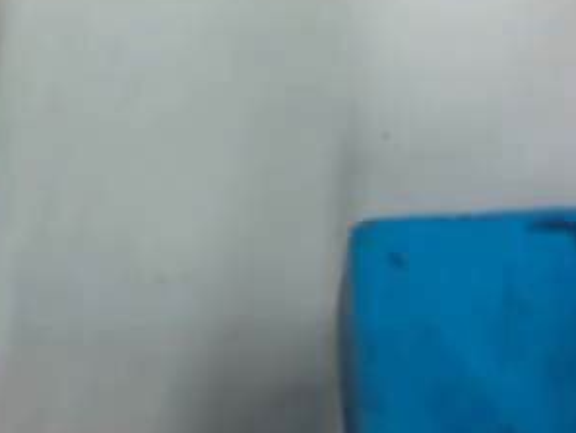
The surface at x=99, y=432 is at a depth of 153 millimeters.
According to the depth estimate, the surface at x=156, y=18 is 166 millimeters from the camera.
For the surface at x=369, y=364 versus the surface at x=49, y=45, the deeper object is the surface at x=49, y=45.
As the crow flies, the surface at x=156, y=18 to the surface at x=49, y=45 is 16 millimeters.
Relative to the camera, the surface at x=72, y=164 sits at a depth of 161 millimeters.
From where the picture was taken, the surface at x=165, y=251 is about 158 millimeters away.
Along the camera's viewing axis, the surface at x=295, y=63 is 164 millimeters out.
